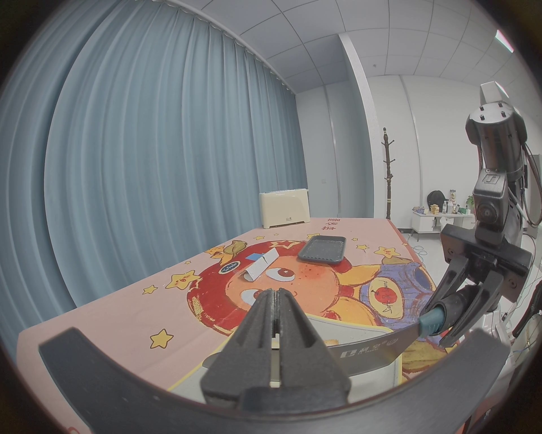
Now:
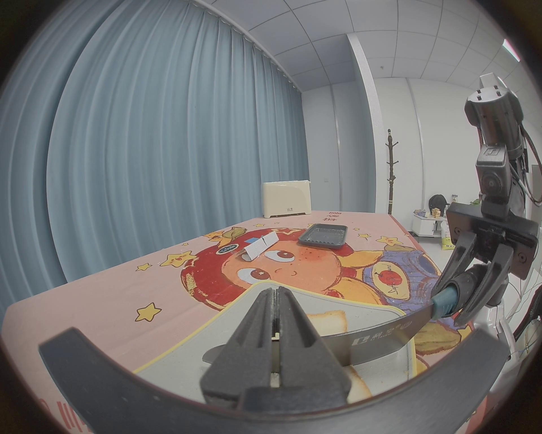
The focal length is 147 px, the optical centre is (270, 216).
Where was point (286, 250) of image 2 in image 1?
[287, 267]
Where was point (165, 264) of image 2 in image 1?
[171, 286]
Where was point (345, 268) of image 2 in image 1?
[343, 286]
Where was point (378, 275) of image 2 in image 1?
[374, 292]
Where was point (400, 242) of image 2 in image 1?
[397, 254]
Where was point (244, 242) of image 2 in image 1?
[245, 259]
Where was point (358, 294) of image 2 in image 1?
[354, 314]
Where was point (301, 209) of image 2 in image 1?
[299, 218]
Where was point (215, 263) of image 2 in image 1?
[218, 284]
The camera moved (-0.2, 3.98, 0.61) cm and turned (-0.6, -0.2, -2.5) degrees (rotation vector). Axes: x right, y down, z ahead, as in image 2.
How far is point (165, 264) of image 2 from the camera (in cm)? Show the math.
In image 1: (171, 286)
Lens distortion: too large to triangulate
Depth: about 26.3 cm
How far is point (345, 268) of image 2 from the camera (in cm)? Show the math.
In image 1: (343, 286)
Lens distortion: too large to triangulate
Depth: about 22.3 cm
